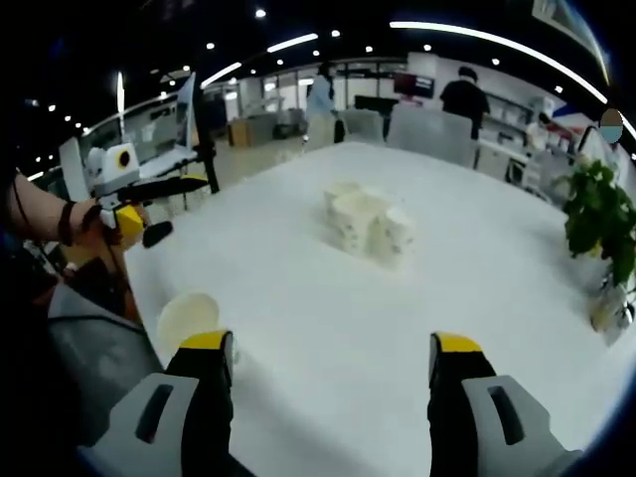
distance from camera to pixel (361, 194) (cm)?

The camera is 35.5 centimeters from pixel (361, 194).

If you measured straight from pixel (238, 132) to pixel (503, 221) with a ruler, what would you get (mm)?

5249 millimeters or so.

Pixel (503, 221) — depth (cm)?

Roughly 45.0 centimeters from the viewpoint.

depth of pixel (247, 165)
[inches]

It's 135.1 inches away.

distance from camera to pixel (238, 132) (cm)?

I'd say 422.6 centimeters.

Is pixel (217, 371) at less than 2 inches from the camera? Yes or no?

no

